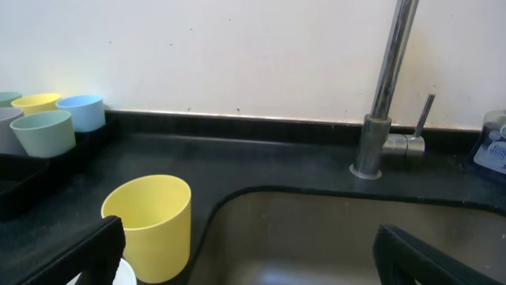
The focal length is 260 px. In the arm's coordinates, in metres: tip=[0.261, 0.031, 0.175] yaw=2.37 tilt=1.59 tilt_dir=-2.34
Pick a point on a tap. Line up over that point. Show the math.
Tap: pixel (387, 94)
Where the gripper would land: below the image
Error right in the image ≈ 0.174 m
Error up in the image ≈ 0.264 m
Image right, in the arm's axes = (cos(yaw), sin(yaw)) = (cos(2.37), sin(2.37)) = (-0.717, 0.697)
Image up, in the arm's axes = (-sin(yaw), cos(yaw)) = (-0.697, -0.717)
Move = error right * image right + error up * image up = 0.174 * (-0.717, 0.697) + 0.264 * (-0.697, -0.717) = (-0.309, -0.068) m
New position = tip + move = (0.261, 0.031) + (-0.309, -0.068) = (-0.048, -0.037) m
Distance to move = sqrt((-0.309)^2 + (-0.068)^2) = 0.316 m
Lined up already (within 0.02 m)? 0.316 >= 0.02, so no
